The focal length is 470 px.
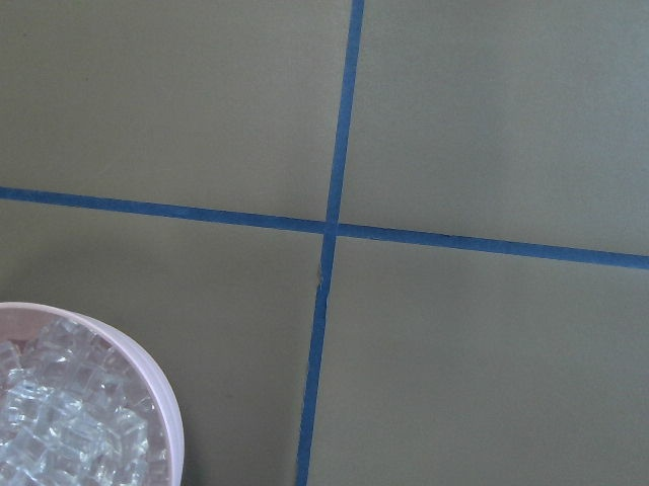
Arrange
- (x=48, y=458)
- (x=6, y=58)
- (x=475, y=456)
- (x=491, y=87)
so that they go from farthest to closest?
1. (x=6, y=58)
2. (x=491, y=87)
3. (x=475, y=456)
4. (x=48, y=458)

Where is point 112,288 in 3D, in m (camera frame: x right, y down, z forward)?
(-0.173, 0.038, 0.379)

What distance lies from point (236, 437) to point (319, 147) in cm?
23.8

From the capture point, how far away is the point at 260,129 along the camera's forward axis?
1.259 feet

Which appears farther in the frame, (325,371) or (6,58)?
(6,58)

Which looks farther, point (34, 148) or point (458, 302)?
point (34, 148)

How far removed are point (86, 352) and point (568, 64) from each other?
1.382ft

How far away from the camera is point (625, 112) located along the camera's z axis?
1.211ft

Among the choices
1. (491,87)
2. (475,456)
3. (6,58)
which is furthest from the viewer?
(6,58)

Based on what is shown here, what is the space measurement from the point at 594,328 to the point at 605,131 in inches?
6.10

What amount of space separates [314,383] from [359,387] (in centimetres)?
3.5

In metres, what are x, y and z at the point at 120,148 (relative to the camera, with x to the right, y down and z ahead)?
(-0.170, -0.077, 0.389)

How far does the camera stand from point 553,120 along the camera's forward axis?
371 mm

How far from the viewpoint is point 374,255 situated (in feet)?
1.214

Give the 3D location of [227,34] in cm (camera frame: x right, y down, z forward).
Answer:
(-8.2, -17.3, 39.2)

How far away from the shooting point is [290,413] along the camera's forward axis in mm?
363

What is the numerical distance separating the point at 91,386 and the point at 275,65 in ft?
0.917

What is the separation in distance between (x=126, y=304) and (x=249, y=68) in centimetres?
21.8

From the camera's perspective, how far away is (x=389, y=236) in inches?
14.60

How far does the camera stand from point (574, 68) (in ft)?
1.228

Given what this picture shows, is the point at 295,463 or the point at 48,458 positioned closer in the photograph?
the point at 48,458

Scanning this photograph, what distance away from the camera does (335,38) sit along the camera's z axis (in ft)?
1.270

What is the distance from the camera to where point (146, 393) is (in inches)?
12.39
